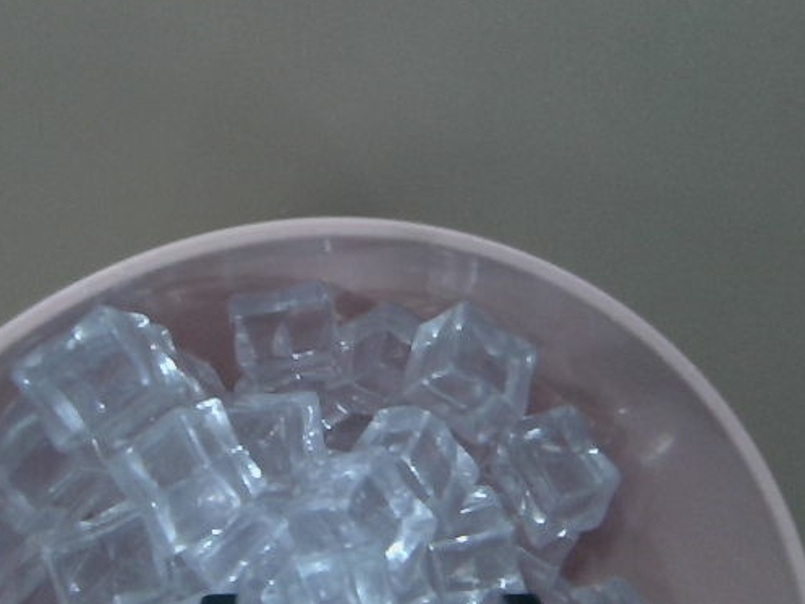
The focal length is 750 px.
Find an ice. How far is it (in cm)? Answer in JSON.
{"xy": [468, 370], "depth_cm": 17.9}
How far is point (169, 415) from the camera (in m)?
0.156
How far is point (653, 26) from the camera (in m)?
0.258
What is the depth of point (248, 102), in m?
0.233
